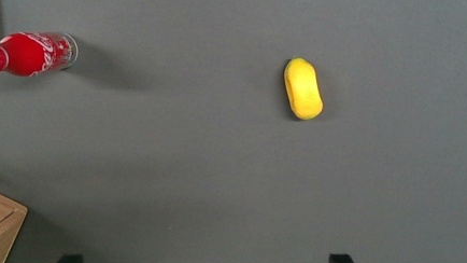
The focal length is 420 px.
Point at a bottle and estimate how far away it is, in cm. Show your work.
Location: (25, 54)
Edge pixels: (24, 32), (24, 75)
Size in pixels = 75 - 32 = 43 px
Real size ~ 5.1 cm
Distance from the camera = focal length * real size / size in pixels = 420 * 5.1 / 43 = 49.8 cm
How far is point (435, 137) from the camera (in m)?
0.61
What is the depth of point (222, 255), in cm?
64.5
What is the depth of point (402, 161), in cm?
61.8
